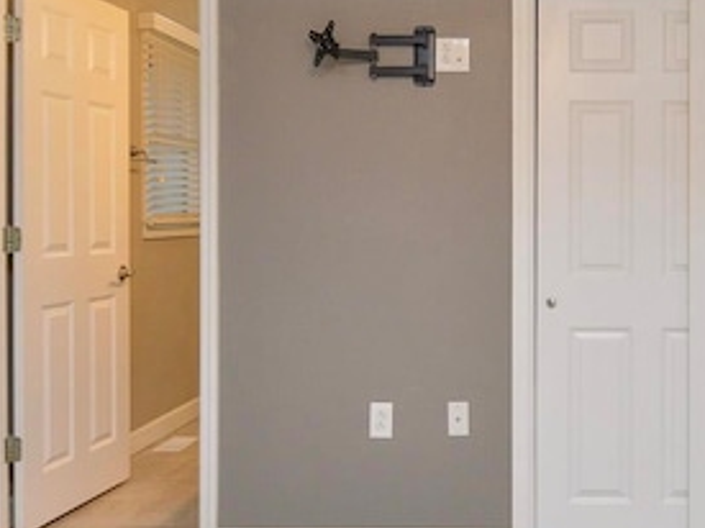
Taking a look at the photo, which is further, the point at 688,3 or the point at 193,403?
the point at 193,403

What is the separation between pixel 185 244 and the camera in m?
6.34

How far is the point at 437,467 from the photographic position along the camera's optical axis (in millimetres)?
3600

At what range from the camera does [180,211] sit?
6176 millimetres

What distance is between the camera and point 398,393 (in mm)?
3625

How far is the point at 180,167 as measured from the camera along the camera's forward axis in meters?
6.21

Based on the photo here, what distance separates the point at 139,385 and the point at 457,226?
2584 mm

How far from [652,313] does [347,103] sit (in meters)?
1.27

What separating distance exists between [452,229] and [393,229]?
200 mm

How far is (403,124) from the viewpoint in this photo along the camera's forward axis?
3.65m

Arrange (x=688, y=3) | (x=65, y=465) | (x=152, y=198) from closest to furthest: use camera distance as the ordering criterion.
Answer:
(x=688, y=3) → (x=65, y=465) → (x=152, y=198)

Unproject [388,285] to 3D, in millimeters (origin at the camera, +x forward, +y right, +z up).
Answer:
(3640, 126, -75)

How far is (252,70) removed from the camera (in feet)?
12.2

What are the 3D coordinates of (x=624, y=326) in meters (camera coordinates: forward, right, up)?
(3.63, 0.94, -0.22)

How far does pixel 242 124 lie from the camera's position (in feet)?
12.2

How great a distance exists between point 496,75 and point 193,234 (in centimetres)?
319

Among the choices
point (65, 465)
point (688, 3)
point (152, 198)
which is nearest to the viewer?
point (688, 3)

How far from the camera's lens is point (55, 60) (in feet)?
13.7

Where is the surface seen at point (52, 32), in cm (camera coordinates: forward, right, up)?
(414, -109, 85)

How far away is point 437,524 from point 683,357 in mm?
1025

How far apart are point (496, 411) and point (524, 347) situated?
24 centimetres

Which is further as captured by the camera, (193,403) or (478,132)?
(193,403)
